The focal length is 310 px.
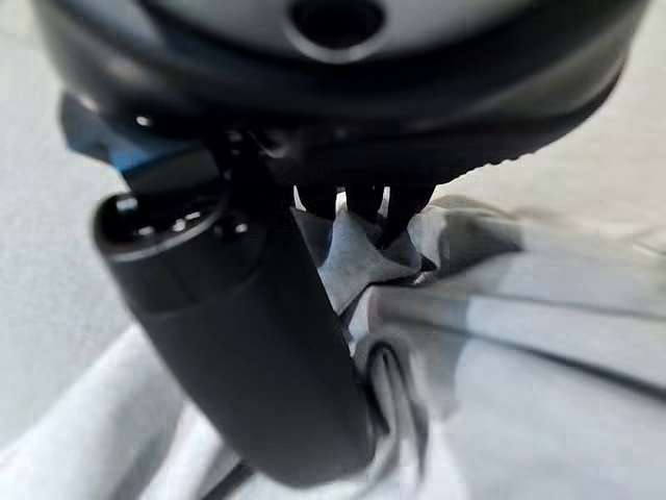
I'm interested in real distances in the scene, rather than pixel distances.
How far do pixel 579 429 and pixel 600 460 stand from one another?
0.49 inches

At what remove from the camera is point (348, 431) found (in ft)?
0.297

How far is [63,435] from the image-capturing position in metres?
0.105

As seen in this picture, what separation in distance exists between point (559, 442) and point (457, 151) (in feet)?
0.372

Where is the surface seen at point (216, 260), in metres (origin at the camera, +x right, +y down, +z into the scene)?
(-0.021, 0.000, 0.058)

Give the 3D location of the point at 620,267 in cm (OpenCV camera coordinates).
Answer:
(12.2, 0.3, 13.3)

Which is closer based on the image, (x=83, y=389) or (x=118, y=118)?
(x=118, y=118)

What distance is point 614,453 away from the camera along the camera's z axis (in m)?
0.110

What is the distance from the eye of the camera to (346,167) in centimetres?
6.7

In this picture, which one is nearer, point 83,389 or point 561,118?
point 561,118

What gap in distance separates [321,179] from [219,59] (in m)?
0.030

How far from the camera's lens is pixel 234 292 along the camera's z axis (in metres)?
0.061

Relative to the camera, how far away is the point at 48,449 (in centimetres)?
10.5

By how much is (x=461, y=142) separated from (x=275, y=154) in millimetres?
37

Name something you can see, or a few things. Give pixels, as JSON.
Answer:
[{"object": "garment", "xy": [358, 260]}]

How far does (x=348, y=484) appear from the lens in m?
0.105

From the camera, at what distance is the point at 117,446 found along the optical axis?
0.348 ft

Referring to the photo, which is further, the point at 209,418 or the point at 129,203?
the point at 209,418
